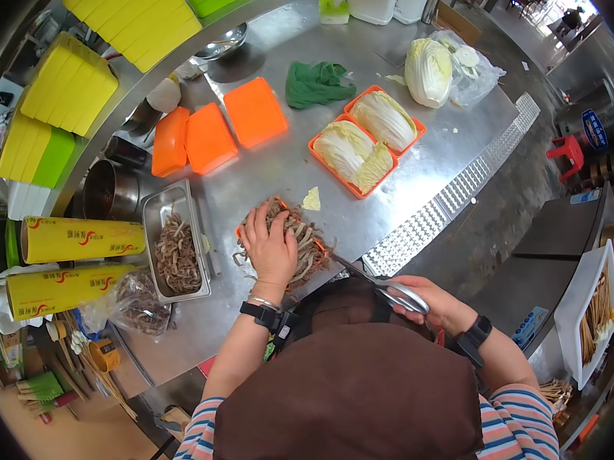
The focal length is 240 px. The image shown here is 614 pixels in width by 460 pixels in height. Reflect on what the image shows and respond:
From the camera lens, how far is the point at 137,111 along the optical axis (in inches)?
19.12

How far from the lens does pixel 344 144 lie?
1.453 ft

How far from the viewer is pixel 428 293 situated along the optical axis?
325mm

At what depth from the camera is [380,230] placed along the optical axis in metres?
0.487

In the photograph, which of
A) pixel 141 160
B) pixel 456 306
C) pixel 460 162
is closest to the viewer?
pixel 456 306

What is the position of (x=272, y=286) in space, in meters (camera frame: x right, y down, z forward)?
(-0.062, 0.101, 0.414)

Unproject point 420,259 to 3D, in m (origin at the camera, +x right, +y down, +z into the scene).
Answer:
(0.650, 0.171, 1.234)

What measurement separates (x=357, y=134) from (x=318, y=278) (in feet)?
1.020

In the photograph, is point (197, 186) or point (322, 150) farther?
point (197, 186)

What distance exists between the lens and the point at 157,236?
1.658 ft

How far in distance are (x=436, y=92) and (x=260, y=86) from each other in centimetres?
39.7

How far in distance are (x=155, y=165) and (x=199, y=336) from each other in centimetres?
45.0

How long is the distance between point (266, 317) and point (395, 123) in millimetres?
460

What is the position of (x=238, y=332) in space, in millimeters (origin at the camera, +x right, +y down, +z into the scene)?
(-112, 167, 348)

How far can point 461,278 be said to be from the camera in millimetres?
1206

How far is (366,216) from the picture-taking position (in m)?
0.494

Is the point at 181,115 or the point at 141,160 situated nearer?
the point at 181,115

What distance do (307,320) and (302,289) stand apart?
9.6 cm

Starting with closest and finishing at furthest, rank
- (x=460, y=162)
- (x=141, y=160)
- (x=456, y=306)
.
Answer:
(x=456, y=306) < (x=460, y=162) < (x=141, y=160)

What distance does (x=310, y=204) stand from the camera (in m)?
0.498

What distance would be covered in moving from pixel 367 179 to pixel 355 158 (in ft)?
0.160

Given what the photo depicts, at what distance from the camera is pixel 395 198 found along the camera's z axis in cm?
48.9

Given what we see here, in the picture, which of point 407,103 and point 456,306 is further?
point 407,103
